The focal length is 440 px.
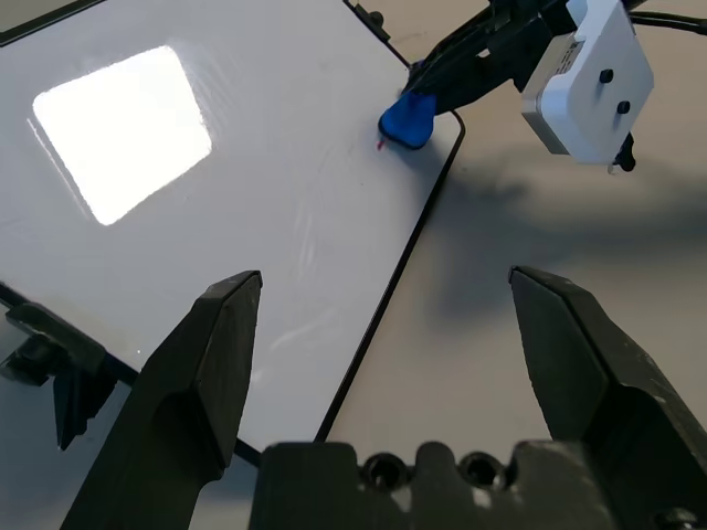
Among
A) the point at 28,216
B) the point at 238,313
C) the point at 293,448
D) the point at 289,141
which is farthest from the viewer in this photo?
the point at 289,141

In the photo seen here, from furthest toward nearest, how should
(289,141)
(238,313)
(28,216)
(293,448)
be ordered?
1. (289,141)
2. (28,216)
3. (238,313)
4. (293,448)

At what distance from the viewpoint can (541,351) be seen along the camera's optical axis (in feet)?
0.336

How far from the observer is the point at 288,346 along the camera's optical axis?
209 mm

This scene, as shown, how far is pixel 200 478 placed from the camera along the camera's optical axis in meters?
0.085

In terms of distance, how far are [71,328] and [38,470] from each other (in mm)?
83

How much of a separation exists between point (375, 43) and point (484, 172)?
12.8 cm

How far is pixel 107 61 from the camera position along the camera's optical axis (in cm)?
21.0

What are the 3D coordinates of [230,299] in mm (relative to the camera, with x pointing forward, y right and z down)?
(102, -29, 8)

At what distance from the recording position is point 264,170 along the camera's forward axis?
0.777 feet

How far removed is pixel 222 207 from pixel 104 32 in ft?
0.339

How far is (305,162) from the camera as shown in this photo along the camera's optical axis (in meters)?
0.254

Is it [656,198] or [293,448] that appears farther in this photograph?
[656,198]

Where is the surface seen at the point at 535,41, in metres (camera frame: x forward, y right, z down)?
(0.243, 0.101, -0.126)

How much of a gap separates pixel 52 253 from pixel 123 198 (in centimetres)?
3.7

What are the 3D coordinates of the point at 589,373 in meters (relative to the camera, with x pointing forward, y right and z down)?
(0.082, 0.044, 0.020)

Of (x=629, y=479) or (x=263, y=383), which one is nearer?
(x=629, y=479)

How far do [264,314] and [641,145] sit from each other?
1.012ft

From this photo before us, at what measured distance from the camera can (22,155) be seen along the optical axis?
0.176 metres

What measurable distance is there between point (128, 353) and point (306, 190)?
12.5cm

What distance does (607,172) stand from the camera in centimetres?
31.1

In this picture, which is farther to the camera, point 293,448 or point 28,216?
point 28,216

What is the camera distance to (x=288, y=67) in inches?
10.74
